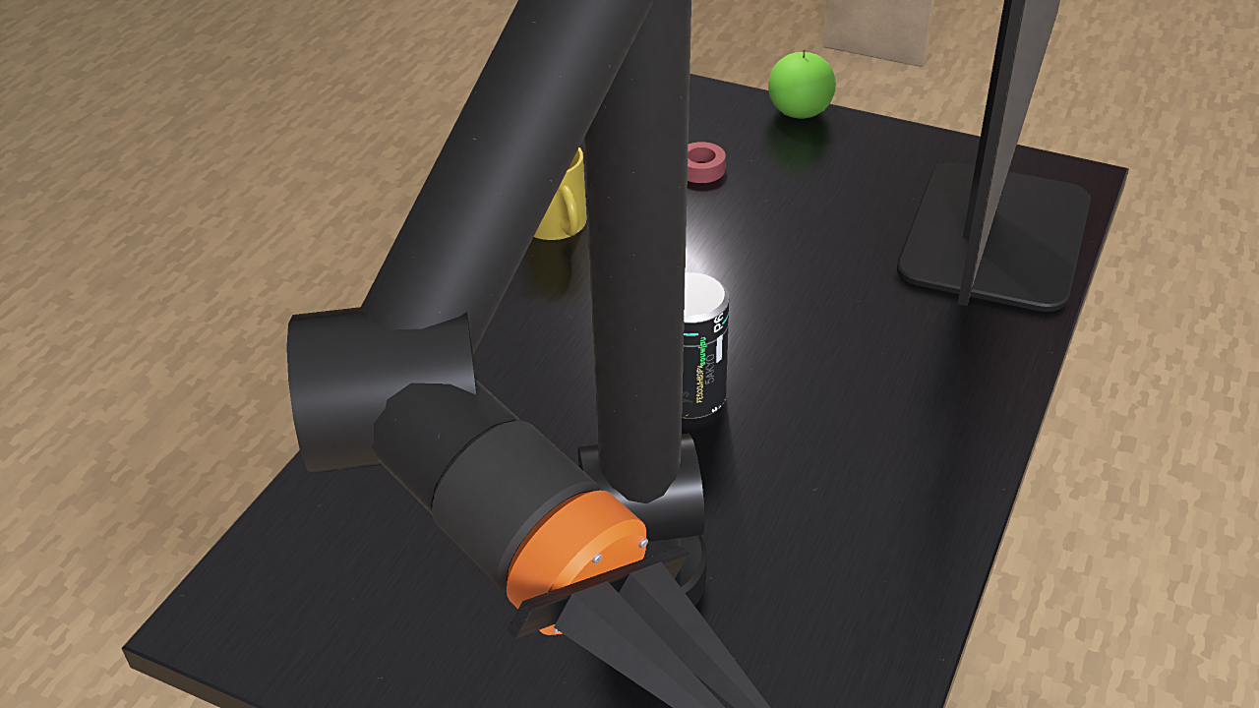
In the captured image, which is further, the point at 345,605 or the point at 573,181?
the point at 573,181

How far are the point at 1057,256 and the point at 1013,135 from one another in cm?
20.1

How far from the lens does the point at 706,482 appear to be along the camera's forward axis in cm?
114.9

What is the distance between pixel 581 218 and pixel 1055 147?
66.00 inches

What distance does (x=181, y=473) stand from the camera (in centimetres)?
214.5

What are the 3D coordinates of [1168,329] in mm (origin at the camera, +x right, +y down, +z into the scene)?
(943, -42, 2342)

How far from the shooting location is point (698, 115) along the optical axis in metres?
1.587

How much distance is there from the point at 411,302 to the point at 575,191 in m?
0.777

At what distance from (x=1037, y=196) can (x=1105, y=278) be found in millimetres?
1110

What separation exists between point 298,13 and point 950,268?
2.389 metres

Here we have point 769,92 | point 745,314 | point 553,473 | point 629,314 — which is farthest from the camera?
point 769,92

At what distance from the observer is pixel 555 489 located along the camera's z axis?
579mm

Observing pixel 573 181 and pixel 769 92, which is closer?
pixel 573 181

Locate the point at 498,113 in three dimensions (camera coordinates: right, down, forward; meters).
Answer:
(-0.062, -0.113, 0.628)

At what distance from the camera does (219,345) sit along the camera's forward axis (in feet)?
7.793

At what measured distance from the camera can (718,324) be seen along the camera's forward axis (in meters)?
1.139

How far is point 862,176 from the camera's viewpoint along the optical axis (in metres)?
1.484

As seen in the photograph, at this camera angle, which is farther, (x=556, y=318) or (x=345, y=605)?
(x=556, y=318)

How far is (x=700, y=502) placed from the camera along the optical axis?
3.179 feet

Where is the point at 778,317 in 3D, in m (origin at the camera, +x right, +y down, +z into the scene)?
(0.146, -0.036, 1.309)

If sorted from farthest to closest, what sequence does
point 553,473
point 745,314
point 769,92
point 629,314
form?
point 769,92 > point 745,314 > point 629,314 > point 553,473

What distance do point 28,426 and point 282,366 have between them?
42.4 centimetres

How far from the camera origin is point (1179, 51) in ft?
10.019
